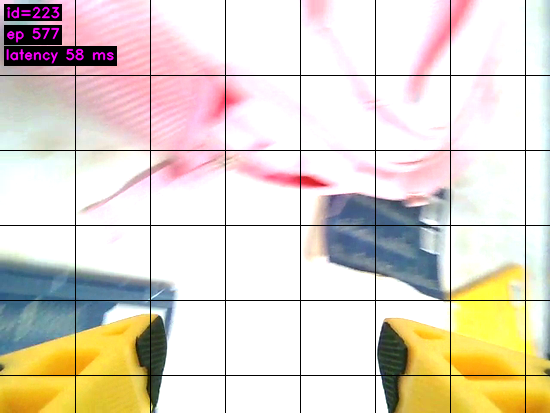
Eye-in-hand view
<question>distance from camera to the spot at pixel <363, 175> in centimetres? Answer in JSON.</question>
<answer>{"result_cm": 22}</answer>
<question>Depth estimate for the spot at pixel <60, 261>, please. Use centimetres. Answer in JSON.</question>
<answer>{"result_cm": 18}</answer>
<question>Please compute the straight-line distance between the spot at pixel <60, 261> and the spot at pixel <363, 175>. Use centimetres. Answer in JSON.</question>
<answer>{"result_cm": 19}</answer>
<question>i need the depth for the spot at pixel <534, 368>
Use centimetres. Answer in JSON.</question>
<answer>{"result_cm": 6}</answer>
